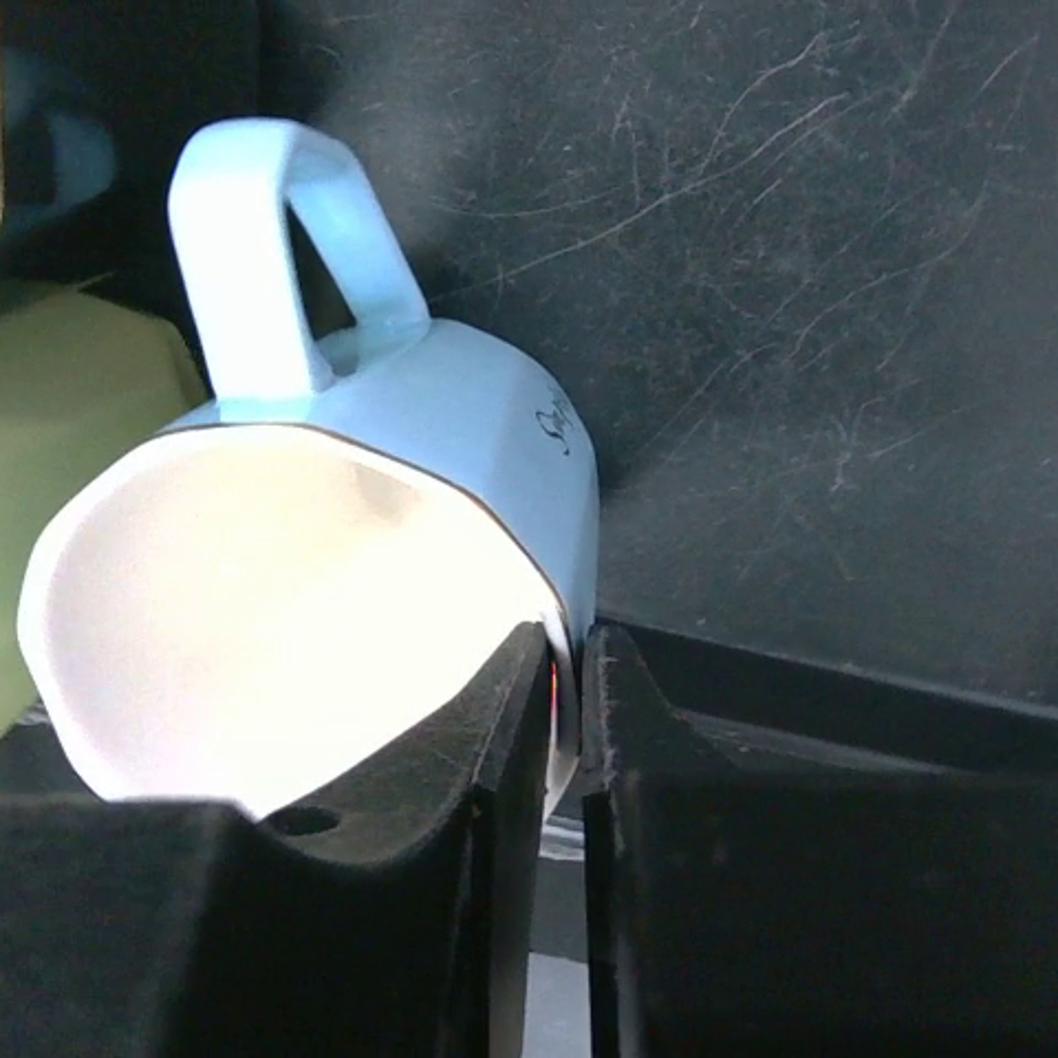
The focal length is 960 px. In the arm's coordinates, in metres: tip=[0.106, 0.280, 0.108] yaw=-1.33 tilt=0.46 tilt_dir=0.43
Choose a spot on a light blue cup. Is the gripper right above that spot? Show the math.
Light blue cup: at (362, 508)
Where the gripper would land: (625, 437)
Offset right in the image ≈ -0.049 m
Offset up in the image ≈ 0.002 m
Image right, in the arm's axes = (cos(yaw), sin(yaw)) = (cos(-1.33), sin(-1.33)) = (0.238, -0.971)
Image up, in the arm's axes = (-sin(yaw), cos(yaw)) = (0.971, 0.238)
Move = offset right · image right + offset up · image up = -0.049 · (0.238, -0.971) + 0.002 · (0.971, 0.238) = (-0.010, 0.048) m
New position = tip + move = (0.106, 0.280) + (-0.010, 0.048) = (0.096, 0.328) m
Distance to move = √((-0.010)² + 0.048²) = 0.049 m
Lined up (within 0.02 m)? 0.049 ≥ 0.02, so no
